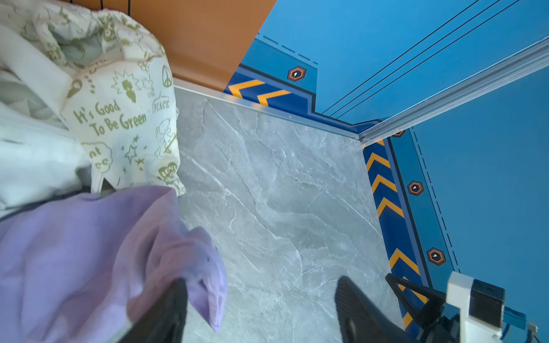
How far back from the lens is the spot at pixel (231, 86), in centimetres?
50.8 cm

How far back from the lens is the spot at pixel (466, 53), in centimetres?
51.2 cm

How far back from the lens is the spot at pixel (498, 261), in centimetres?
55.2 cm

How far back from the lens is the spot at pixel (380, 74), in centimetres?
53.9 cm

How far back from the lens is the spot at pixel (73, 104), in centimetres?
21.2 cm

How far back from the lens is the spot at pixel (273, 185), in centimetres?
50.1 cm

